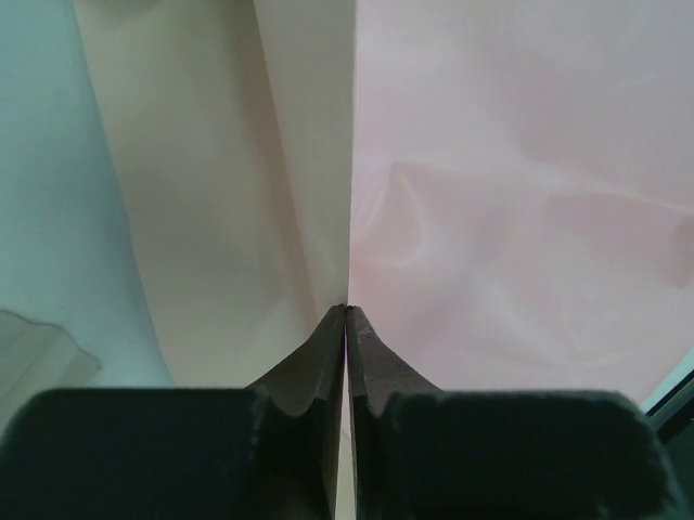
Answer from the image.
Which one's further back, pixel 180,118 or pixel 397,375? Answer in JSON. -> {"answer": "pixel 180,118"}
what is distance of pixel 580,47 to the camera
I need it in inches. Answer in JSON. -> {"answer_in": 6.7}
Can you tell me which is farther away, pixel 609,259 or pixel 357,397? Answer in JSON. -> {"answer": "pixel 609,259"}
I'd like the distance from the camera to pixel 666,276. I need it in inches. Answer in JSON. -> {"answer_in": 9.0}
